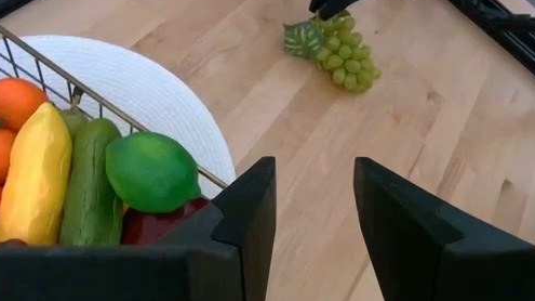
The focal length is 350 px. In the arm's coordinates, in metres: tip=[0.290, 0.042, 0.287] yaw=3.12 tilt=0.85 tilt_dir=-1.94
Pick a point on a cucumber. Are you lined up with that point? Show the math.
Cucumber: pixel (92, 221)
Spot straight below the gripper: (189, 244)
Offset right in the picture ≈ -0.079 m
Offset up in the picture ≈ 0.003 m
Picture right, in the arm's axes = (cos(yaw), sin(yaw)) = (cos(3.12), sin(3.12)) = (-1.000, 0.022)
Picture up, in the arm's axes = (-sin(yaw), cos(yaw)) = (-0.022, -1.000)
Move = offset right × picture right + offset up × picture up = -0.079 × (-1.000, 0.022) + 0.003 × (-0.022, -1.000) = (0.079, -0.005) m
New position = tip + move = (0.290, 0.042) + (0.079, -0.005) = (0.369, 0.037) m
Distance to move = √(0.079² + (-0.005)²) = 0.079 m
Lined up (within 0.02 m)? 0.079 ≥ 0.02, so no
